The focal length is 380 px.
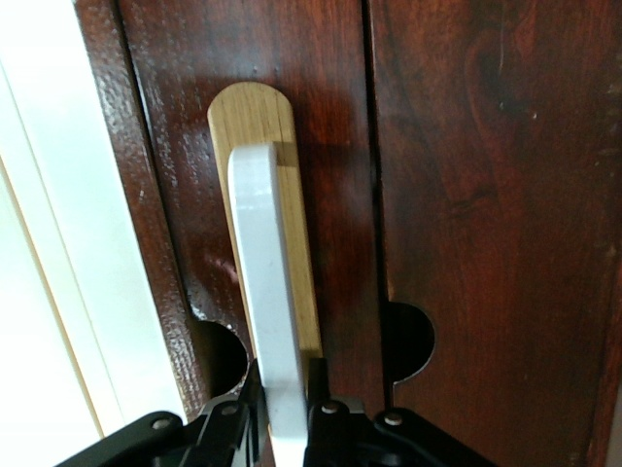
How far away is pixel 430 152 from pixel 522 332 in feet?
0.306

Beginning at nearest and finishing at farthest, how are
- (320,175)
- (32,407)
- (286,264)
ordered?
(286,264) < (320,175) < (32,407)

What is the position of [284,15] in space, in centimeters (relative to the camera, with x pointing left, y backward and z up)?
(1.0, -12.6, 7.5)

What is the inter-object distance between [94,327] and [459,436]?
6.99 inches

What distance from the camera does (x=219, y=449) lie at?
8.9 cm

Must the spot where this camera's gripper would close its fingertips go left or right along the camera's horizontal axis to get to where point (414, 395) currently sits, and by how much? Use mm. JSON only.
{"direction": "right", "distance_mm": 59}

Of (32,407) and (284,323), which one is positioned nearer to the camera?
(284,323)

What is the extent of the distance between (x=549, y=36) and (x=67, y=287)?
0.205m

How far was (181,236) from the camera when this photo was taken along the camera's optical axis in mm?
149

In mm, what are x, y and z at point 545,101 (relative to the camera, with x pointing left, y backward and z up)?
(-85, -137, 50)

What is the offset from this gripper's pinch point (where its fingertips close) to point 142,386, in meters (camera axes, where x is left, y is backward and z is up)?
(0.066, -0.006, -0.014)

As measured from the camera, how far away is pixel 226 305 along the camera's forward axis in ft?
0.522

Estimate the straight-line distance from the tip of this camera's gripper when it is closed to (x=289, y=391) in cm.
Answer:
3.3

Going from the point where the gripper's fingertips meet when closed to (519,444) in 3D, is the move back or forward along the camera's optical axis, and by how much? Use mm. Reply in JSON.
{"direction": "forward", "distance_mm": 25}

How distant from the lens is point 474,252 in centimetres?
15.5

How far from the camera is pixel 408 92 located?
13.4 cm

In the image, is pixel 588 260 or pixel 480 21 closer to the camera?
pixel 480 21

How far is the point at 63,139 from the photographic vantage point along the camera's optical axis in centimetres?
13.5

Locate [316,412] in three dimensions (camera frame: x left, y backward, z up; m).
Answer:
(-0.001, -0.113, -0.052)

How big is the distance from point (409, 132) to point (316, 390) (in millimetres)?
98

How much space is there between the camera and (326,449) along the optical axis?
8.9 cm

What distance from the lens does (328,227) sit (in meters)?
0.149

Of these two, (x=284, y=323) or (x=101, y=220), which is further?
(x=101, y=220)

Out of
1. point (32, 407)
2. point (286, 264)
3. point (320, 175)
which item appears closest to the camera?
point (286, 264)

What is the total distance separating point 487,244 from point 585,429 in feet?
0.388

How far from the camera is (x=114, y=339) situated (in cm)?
16.2

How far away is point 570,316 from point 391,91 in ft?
0.417
